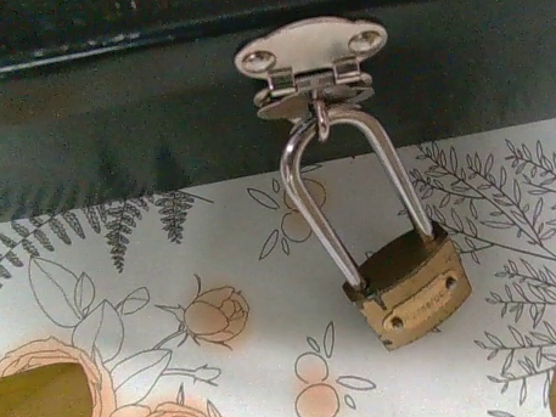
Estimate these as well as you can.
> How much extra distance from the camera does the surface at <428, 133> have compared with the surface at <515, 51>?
4.7 cm farther.
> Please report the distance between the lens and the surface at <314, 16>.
Roughly 6.5 cm.
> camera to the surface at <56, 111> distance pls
Its depth is about 8.0 cm.
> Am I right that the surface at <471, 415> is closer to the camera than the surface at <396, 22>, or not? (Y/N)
N
